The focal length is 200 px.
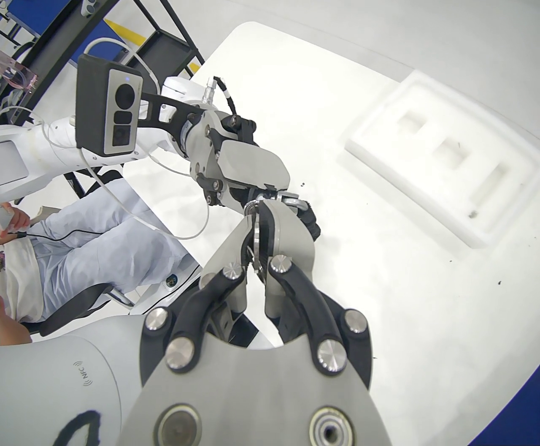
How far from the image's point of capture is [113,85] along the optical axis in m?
0.14

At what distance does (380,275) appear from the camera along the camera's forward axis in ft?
1.21

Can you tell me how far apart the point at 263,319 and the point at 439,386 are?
0.34 metres

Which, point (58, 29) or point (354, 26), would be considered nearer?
point (58, 29)

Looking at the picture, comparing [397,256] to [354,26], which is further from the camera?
[354,26]

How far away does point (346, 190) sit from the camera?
0.41 m

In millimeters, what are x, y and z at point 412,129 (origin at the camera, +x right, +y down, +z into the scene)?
(293, -167, 367)

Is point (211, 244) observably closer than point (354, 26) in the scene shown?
Yes

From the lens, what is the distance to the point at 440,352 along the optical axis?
1.039ft

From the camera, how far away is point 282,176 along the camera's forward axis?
0.540 feet

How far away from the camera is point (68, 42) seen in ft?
1.96

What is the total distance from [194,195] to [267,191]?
1.314ft

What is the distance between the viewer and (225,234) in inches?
18.54

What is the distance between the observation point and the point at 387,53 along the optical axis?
106.4 centimetres

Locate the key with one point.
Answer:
(255, 240)

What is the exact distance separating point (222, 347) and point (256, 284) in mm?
386

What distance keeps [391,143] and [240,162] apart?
359mm

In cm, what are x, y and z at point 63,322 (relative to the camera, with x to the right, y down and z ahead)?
(-54.1, 29.1, 51.3)
